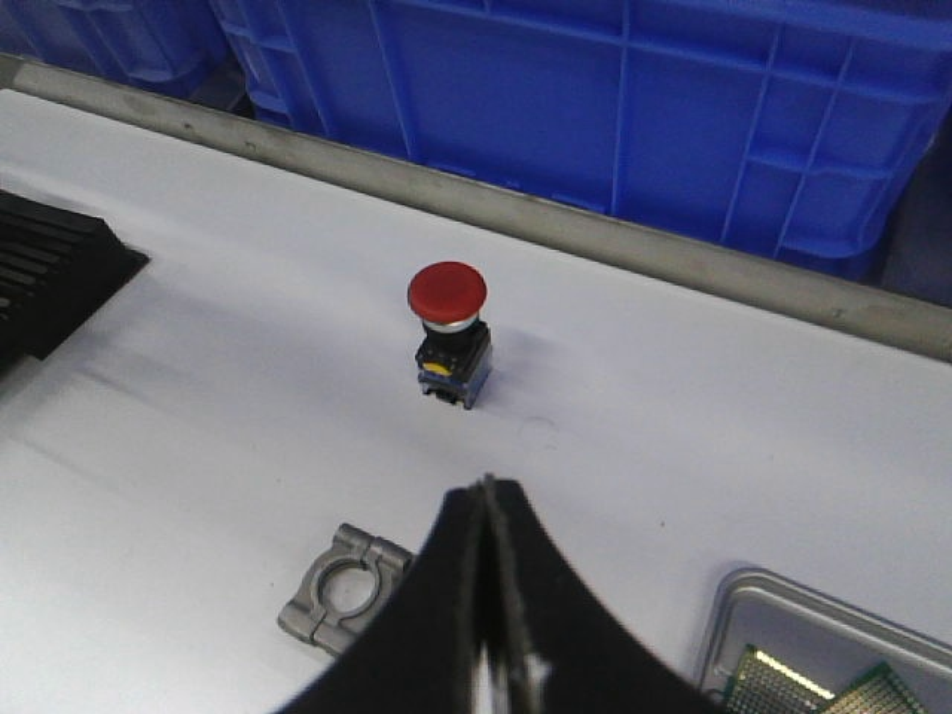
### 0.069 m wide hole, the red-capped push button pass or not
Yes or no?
yes

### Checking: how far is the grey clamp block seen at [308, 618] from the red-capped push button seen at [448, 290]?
0.158 m

